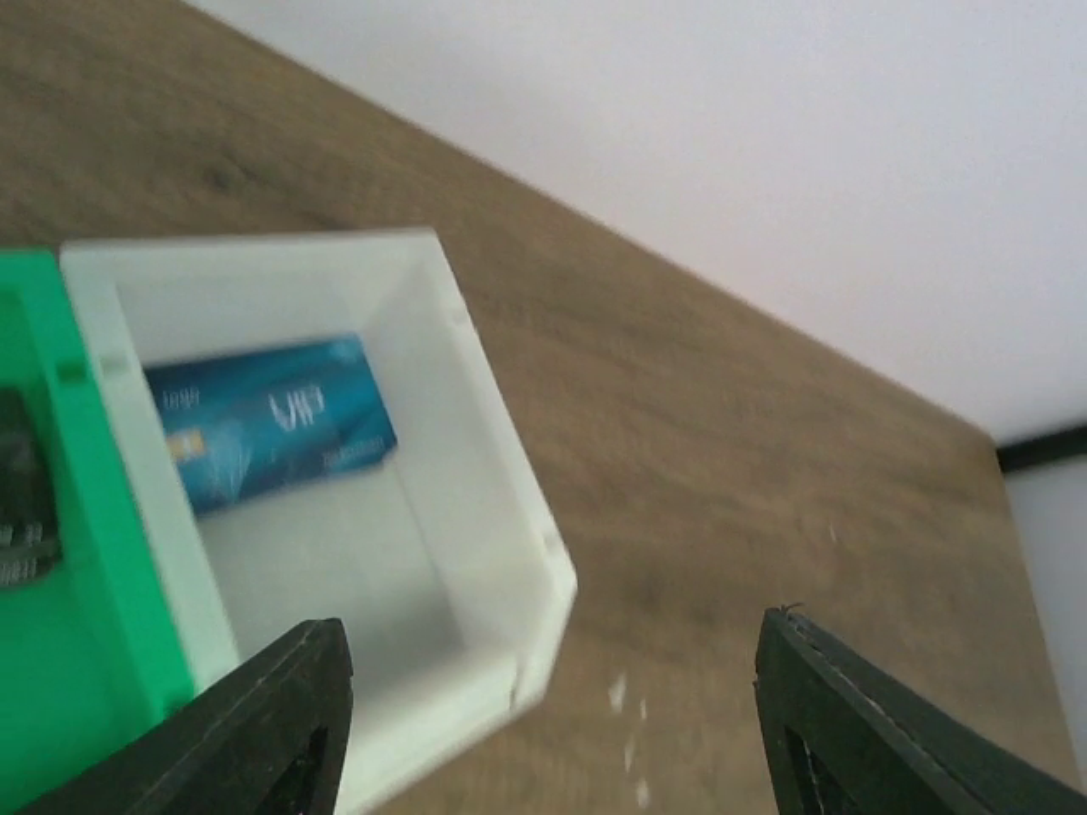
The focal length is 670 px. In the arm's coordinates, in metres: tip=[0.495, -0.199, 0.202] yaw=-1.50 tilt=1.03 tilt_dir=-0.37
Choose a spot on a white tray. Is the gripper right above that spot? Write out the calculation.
White tray: pixel (435, 552)
Spot straight below the gripper: (249, 702)
Offset right in the image ≈ 0.061 m
Offset up in the image ≈ 0.059 m
Image right, in the arm's axes = (cos(yaw), sin(yaw)) = (cos(-1.50), sin(-1.50)) = (0.071, -0.997)
Image up, in the arm's axes = (-sin(yaw), cos(yaw)) = (0.997, 0.071)
Move = offset right * image right + offset up * image up = 0.061 * (0.071, -0.997) + 0.059 * (0.997, 0.071) = (0.063, -0.057) m
Goal = tip + move = (0.495, -0.199) + (0.063, -0.057) = (0.558, -0.256) m
Length of the move = sqrt(0.063^2 + (-0.057)^2) = 0.085 m
Lined up (within 0.02 m)? 0.085 >= 0.02, so no
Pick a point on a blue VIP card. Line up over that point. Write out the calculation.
Blue VIP card: pixel (259, 423)
Spot straight below the gripper: (249, 702)
Offset right in the image ≈ -0.018 m
Offset up in the image ≈ 0.095 m
Image right, in the arm's axes = (cos(yaw), sin(yaw)) = (cos(-1.50), sin(-1.50)) = (0.071, -0.997)
Image up, in the arm's axes = (-sin(yaw), cos(yaw)) = (0.997, 0.071)
Move = offset right * image right + offset up * image up = -0.018 * (0.071, -0.997) + 0.095 * (0.997, 0.071) = (0.093, 0.025) m
Goal = tip + move = (0.495, -0.199) + (0.093, 0.025) = (0.588, -0.174) m
Length of the move = sqrt(0.093^2 + 0.025^2) = 0.096 m
Lined up before moving (within 0.02 m)? 0.096 >= 0.02, so no
